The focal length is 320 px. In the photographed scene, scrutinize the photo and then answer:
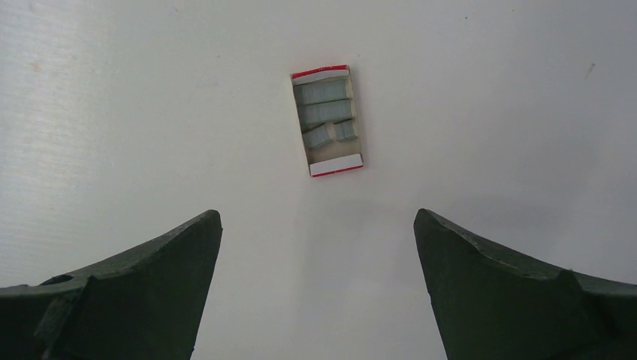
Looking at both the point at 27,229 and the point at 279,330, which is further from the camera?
the point at 279,330

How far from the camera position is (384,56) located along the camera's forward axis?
213mm

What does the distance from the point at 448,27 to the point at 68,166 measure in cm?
26.0

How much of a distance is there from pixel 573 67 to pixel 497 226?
0.134 meters

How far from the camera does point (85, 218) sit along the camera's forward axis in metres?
0.208

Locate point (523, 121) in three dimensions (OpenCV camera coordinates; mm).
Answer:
(155, -46, 246)

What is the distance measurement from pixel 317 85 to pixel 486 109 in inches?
5.02

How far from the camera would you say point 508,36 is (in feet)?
0.737

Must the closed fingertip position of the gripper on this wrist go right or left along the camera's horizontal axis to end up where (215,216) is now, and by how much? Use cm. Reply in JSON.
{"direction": "left", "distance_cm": 4.5}

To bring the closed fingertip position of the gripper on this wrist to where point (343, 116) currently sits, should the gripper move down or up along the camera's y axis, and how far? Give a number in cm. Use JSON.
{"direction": "up", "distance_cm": 6.0}

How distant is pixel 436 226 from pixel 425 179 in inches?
5.02

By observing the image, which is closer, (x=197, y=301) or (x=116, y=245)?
(x=197, y=301)

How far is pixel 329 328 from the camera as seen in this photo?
0.877 feet

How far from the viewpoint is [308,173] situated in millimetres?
227

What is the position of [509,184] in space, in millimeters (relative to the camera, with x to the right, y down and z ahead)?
(152, 3, 260)

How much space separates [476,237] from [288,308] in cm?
18.5

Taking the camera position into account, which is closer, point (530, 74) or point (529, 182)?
point (530, 74)

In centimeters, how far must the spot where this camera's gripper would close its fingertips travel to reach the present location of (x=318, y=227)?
9.2

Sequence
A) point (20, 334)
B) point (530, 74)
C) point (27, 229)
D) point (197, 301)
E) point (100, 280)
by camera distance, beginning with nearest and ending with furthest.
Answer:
point (20, 334), point (100, 280), point (197, 301), point (27, 229), point (530, 74)

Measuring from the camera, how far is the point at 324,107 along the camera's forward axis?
8.48 inches

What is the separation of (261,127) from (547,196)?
24.3 centimetres

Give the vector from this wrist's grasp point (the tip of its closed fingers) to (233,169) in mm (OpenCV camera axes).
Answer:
(-57, -24, 67)

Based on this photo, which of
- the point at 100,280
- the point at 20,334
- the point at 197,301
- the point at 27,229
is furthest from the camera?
the point at 27,229

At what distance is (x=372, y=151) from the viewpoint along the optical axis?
230 mm

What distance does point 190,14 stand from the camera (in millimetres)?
186

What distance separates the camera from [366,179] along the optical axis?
9.28 inches

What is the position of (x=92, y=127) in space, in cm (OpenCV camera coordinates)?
(-13.9, -3.2, 19.4)
